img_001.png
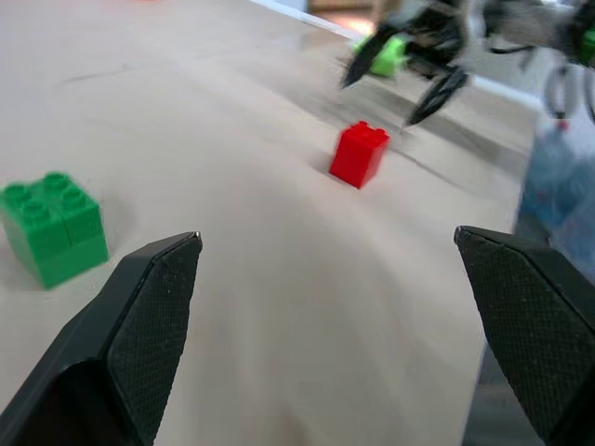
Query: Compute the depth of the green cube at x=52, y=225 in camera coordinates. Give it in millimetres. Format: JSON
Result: {"answer_mm": 156}
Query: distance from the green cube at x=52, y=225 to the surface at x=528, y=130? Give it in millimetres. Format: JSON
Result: {"answer_mm": 556}
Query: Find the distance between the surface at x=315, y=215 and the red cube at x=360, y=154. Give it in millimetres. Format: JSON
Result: {"answer_mm": 62}
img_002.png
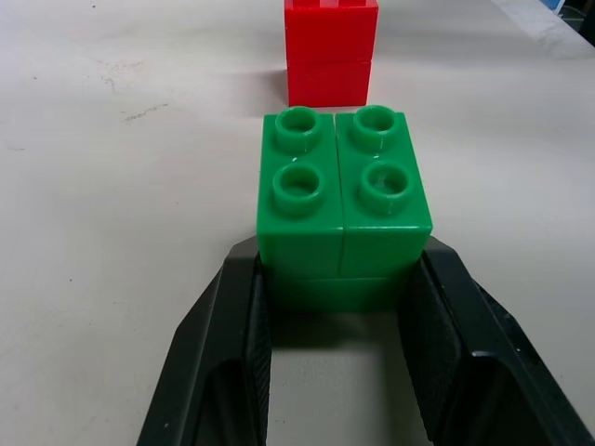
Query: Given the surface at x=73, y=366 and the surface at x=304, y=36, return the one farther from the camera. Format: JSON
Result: {"answer": "surface at x=304, y=36"}
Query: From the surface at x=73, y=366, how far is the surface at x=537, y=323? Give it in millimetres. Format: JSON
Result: {"answer_mm": 104}
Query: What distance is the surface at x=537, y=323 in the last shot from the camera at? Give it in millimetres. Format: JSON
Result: {"answer_mm": 81}
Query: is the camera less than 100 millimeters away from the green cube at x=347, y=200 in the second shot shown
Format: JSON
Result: {"answer": true}
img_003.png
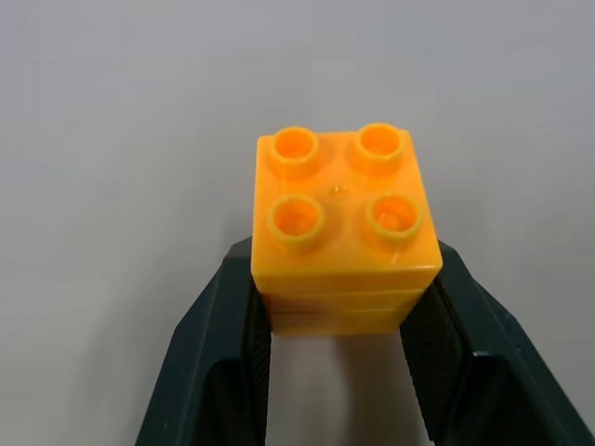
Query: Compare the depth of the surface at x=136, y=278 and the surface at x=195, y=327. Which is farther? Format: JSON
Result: {"answer": "surface at x=136, y=278"}
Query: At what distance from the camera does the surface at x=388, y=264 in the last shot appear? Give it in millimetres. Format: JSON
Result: {"answer_mm": 63}
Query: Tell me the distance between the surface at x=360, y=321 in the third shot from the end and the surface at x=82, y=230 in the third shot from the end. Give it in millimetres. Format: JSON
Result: {"answer_mm": 143}
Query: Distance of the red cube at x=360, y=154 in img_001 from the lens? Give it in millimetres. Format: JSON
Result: {"answer_mm": 278}
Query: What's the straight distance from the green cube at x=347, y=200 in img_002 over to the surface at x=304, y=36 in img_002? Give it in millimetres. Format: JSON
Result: {"answer_mm": 80}
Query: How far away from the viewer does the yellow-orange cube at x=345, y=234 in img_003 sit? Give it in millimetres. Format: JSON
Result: {"answer_mm": 66}
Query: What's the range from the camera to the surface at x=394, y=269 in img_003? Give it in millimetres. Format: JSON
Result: {"answer_mm": 63}
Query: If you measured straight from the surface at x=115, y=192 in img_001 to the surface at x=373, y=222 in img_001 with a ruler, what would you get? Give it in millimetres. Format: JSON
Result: {"answer_mm": 174}
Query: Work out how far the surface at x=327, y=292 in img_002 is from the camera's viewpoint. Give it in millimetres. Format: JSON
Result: {"answer_mm": 87}
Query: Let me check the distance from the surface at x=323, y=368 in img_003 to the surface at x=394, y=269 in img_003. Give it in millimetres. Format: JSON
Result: {"answer_mm": 38}
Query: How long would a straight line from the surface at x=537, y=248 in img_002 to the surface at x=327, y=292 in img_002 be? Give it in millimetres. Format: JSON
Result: {"answer_mm": 59}
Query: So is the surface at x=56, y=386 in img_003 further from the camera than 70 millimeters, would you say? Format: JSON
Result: {"answer": true}
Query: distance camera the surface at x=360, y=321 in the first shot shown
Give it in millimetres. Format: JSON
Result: {"answer_mm": 191}
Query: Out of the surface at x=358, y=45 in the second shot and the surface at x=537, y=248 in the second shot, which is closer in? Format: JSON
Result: {"answer": "surface at x=537, y=248 in the second shot"}
